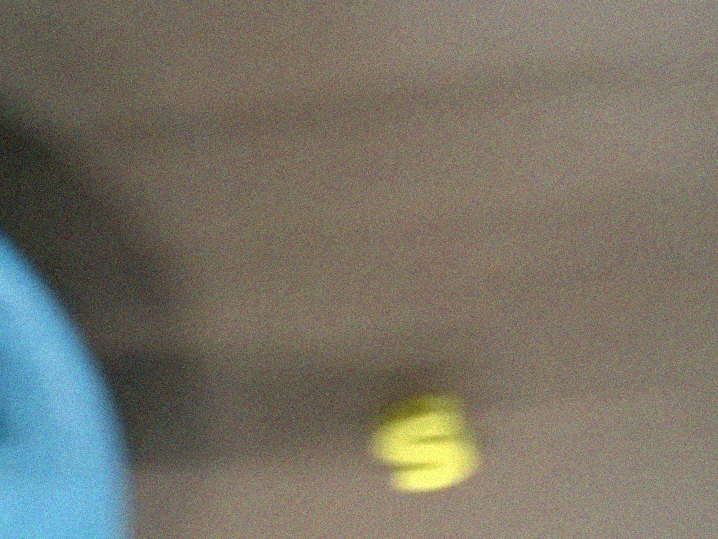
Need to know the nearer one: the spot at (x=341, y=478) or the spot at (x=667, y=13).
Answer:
spot at (x=667, y=13)
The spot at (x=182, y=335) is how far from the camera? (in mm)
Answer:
200
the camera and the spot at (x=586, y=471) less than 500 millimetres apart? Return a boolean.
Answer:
true
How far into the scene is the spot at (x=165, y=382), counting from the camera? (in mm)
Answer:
207
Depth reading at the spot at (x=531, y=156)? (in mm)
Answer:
183
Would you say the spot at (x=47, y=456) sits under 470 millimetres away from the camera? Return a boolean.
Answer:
true
